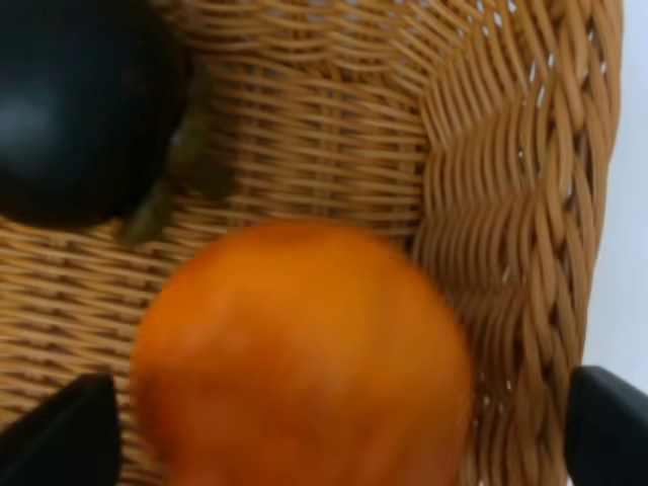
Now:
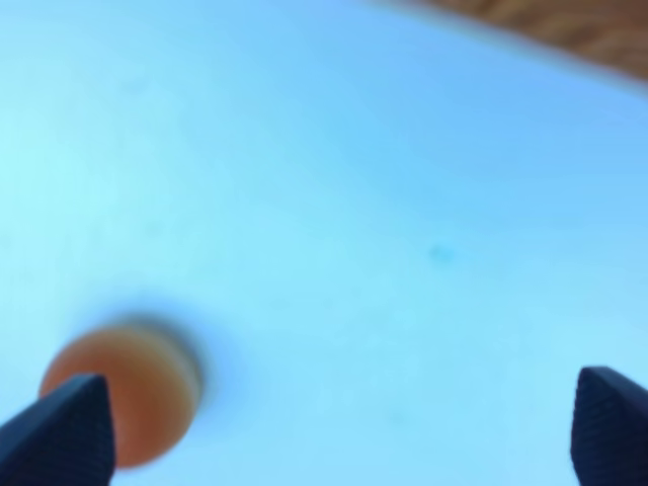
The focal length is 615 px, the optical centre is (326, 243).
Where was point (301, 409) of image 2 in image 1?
out of view
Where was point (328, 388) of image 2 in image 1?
out of view
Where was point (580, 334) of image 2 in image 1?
out of view
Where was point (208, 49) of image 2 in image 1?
out of view
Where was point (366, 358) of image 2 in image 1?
out of view
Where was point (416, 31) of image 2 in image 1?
out of view
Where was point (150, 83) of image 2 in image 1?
out of view
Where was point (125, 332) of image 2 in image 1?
out of view
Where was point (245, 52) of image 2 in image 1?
out of view
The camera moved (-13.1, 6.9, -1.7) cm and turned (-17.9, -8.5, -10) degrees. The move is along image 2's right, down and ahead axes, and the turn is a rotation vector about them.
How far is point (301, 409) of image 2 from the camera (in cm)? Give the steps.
In image 1: out of view, so can't triangulate
Estimated depth ≈ 30.6 cm
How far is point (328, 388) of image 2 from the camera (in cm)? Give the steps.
In image 1: out of view, so can't triangulate
Estimated depth ≈ 30.0 cm
